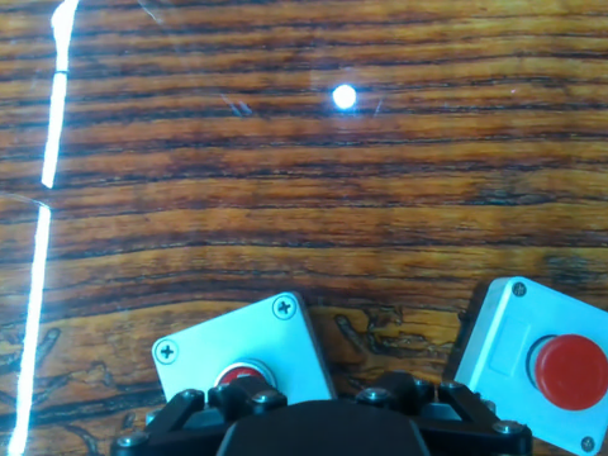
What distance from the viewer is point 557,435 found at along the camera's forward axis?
0.282 m

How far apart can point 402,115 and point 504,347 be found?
0.545ft

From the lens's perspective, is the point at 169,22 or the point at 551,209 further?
the point at 169,22

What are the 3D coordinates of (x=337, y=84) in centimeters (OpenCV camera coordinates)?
(2.2, -9.6, 38.1)

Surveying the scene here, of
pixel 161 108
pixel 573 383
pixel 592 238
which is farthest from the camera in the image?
pixel 161 108

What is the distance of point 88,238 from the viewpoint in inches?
14.80

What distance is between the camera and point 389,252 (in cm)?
36.5

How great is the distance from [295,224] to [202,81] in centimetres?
11.5

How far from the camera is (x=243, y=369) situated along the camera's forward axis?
0.878 ft

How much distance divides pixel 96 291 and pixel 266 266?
0.355 feet

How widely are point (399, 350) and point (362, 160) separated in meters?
0.124

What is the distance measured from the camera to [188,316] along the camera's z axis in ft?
1.203

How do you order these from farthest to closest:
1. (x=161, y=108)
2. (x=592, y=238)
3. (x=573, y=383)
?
(x=161, y=108)
(x=592, y=238)
(x=573, y=383)

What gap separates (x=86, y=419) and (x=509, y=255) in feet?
0.929

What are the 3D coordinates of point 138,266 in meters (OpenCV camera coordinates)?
(-0.105, 0.025, 0.372)

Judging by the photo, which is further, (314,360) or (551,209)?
(551,209)

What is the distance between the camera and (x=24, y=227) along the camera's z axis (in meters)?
0.379

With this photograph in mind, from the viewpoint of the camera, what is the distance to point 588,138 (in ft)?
1.204

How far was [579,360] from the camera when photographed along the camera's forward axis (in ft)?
0.859

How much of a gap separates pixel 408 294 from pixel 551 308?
95mm

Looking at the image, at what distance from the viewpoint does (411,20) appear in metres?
0.383

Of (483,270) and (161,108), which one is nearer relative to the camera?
(483,270)

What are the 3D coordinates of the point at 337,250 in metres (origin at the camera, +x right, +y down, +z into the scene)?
(0.022, 0.014, 0.367)
